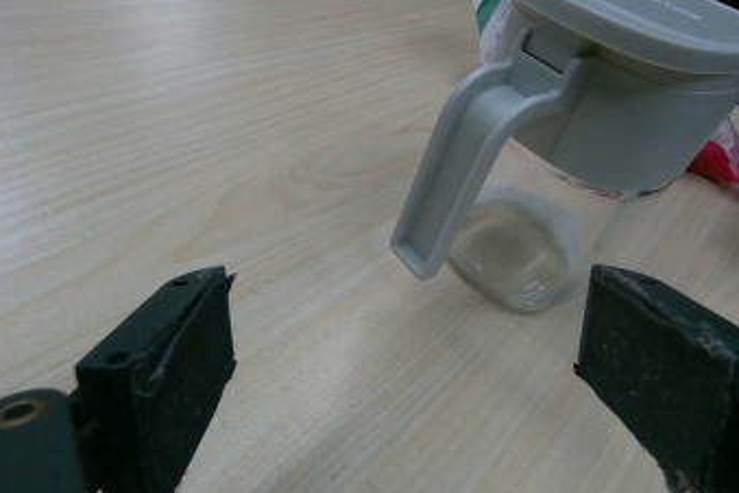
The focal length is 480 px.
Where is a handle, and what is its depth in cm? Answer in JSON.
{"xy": [513, 92], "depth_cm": 14.2}
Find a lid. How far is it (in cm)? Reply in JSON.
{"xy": [681, 44], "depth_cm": 11.9}
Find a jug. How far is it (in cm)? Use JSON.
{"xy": [626, 75], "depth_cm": 13.0}
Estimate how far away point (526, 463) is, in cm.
15.6
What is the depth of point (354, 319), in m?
0.183
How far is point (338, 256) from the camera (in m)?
0.205
